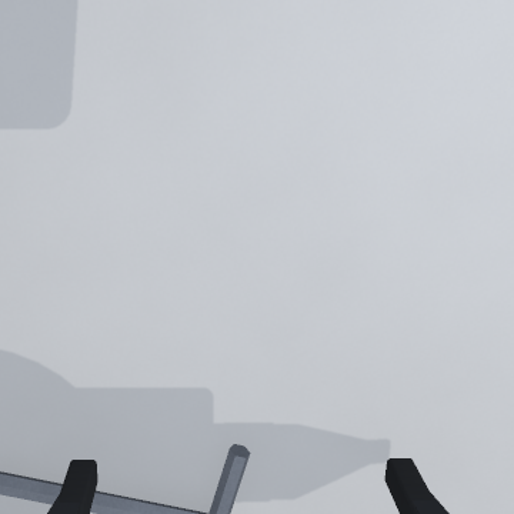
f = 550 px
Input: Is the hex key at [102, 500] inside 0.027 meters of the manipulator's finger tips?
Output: no
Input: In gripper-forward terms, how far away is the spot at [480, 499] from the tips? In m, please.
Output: ~0.007 meters
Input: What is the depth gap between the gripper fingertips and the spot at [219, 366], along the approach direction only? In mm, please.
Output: ~8 millimeters
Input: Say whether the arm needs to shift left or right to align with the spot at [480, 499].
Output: right
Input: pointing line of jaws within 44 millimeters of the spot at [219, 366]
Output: yes
